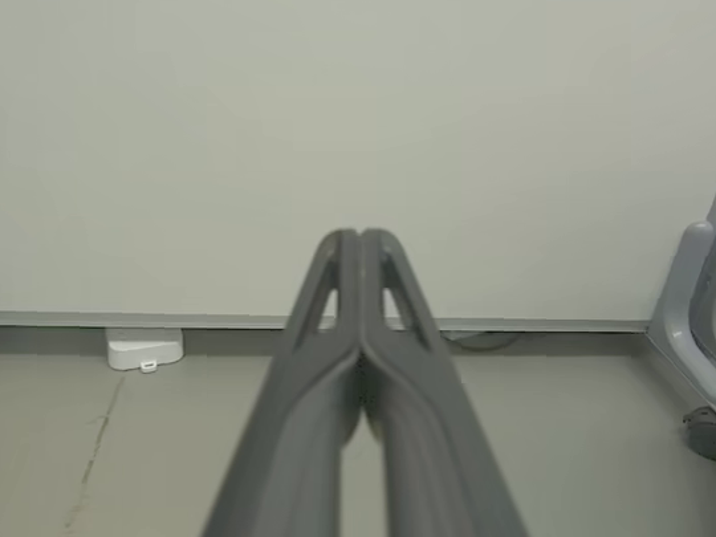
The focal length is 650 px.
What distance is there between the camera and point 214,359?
0.89 m

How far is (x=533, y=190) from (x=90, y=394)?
1.966 feet

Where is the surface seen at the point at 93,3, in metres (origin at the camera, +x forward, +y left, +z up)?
(0.625, 0.263, 0.264)

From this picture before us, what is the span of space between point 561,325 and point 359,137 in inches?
16.07

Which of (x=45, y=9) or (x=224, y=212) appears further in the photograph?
(x=224, y=212)

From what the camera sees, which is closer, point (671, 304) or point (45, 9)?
point (45, 9)

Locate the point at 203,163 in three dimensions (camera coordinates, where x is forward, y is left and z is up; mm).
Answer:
(728, 173, 119)

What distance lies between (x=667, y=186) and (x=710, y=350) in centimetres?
27.4

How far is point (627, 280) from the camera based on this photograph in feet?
2.90

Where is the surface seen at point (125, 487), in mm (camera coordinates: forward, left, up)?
(709, 244, -229)

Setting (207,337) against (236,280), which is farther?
(207,337)

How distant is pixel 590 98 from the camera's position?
2.408 feet

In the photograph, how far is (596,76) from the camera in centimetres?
72.0

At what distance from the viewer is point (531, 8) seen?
67.0cm

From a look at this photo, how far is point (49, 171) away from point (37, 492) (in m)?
0.34

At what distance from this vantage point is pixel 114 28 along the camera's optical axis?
25.17 inches

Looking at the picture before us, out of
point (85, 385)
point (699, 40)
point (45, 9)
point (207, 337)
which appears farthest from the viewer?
point (207, 337)

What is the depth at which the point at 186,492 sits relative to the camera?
710 millimetres

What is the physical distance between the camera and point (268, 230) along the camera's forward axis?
783mm

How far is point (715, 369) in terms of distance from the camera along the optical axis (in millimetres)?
853

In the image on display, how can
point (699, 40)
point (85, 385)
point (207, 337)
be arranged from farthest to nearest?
point (207, 337) > point (85, 385) > point (699, 40)

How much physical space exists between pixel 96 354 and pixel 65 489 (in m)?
0.22

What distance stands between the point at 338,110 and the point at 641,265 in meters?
0.47
